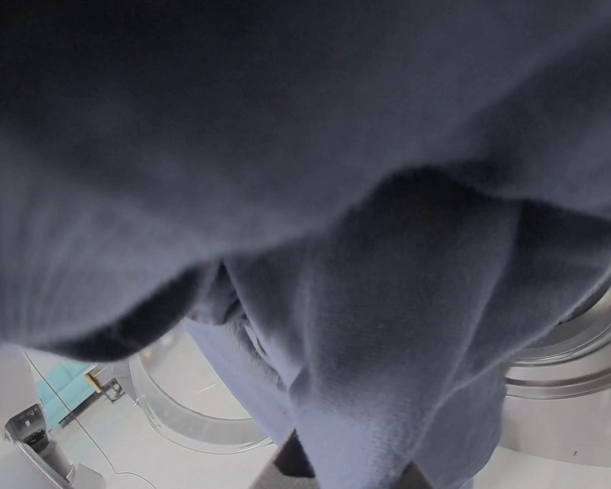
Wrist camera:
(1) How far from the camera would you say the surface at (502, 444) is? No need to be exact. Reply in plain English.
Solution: Somewhere near 25 cm.
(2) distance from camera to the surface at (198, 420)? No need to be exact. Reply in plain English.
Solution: Maybe 33 cm.
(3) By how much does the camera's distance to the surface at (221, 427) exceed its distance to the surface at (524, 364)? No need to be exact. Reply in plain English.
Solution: The gap is 15 cm.
